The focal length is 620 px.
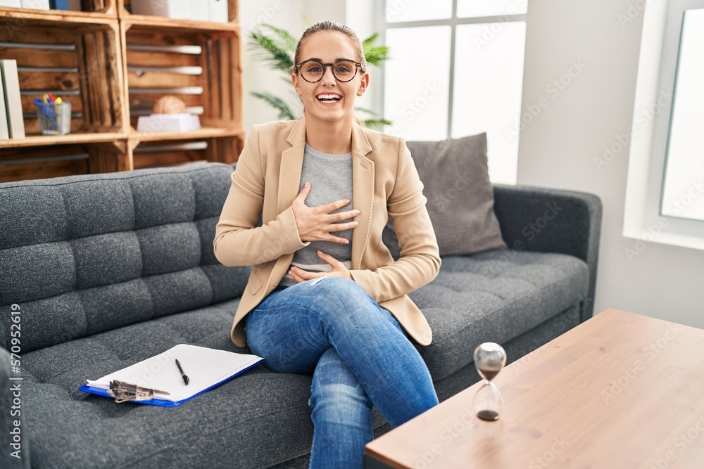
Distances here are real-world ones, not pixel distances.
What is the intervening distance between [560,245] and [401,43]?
1.59 m

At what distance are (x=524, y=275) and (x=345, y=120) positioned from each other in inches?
37.7

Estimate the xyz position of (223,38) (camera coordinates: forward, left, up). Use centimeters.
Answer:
(291, 61, 93)

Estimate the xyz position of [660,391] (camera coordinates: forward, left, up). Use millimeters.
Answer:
(1256, -629, -320)

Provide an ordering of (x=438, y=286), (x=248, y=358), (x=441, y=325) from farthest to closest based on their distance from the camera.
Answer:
(x=438, y=286) > (x=441, y=325) > (x=248, y=358)

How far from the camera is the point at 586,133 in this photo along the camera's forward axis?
2586mm

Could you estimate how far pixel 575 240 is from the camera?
7.91ft

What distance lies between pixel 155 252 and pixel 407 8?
2.21 metres

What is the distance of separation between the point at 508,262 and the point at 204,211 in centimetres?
116

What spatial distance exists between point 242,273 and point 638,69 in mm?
1717

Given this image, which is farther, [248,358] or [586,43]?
[586,43]

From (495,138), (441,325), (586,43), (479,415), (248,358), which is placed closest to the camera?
(479,415)

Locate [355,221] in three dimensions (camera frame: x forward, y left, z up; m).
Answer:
(1.61, -0.01, 0.03)

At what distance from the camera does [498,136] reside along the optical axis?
10.4ft

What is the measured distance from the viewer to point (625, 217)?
8.29 ft

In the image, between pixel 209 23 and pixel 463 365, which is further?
pixel 209 23

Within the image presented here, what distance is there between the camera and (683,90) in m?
2.46

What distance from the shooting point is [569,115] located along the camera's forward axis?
8.59 feet

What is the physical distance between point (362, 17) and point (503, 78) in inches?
34.3

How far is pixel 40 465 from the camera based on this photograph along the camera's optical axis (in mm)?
1116

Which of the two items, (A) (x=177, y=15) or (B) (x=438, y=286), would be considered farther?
(A) (x=177, y=15)

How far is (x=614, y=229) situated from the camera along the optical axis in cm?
256

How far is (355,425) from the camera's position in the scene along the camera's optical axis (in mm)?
1183
